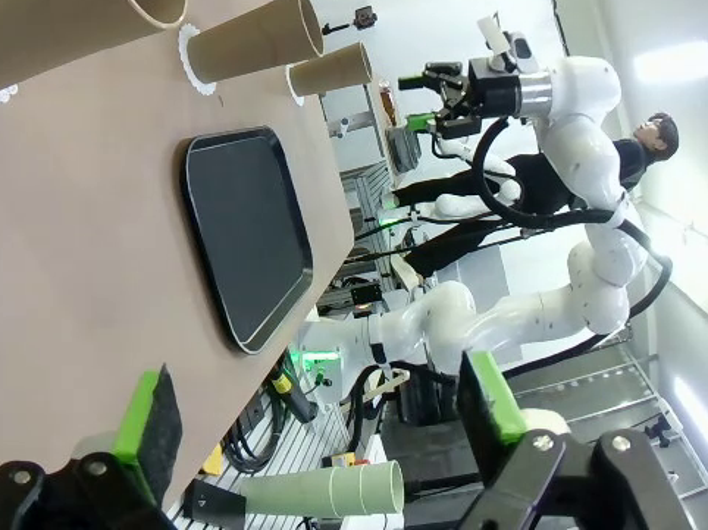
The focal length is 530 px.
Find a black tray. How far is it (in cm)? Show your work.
Location: (241, 203)
Opposite edges: (222, 134), (277, 327)
Size in the image = sqrt((277 - 222)^2 + (327 - 134)^2) = 201 px
Physical size ≈ 26.2 cm
Distance from the camera = focal length * physical size / size in the image = 530 * 26.2 / 201 = 69.1 cm
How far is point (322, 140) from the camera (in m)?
1.230
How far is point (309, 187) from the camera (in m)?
1.034
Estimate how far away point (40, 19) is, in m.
0.241
